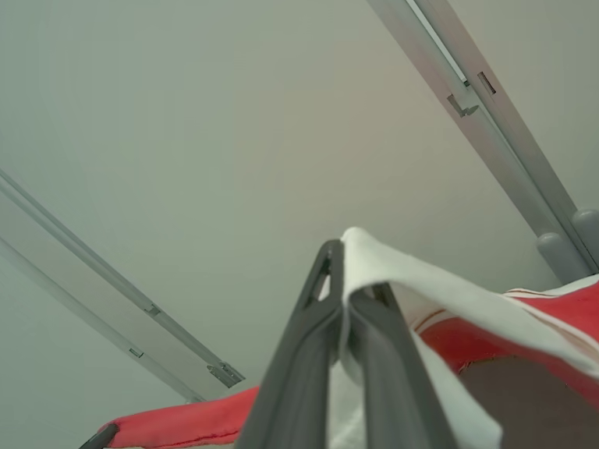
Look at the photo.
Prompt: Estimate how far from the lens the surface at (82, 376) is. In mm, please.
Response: Maybe 963 mm.

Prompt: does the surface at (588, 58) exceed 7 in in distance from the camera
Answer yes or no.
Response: Yes

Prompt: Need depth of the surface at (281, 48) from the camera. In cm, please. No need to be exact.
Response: About 54 cm.

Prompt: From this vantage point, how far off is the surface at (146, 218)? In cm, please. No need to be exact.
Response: It's about 89 cm away.

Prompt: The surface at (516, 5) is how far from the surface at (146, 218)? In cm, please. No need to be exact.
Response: I get 79 cm.

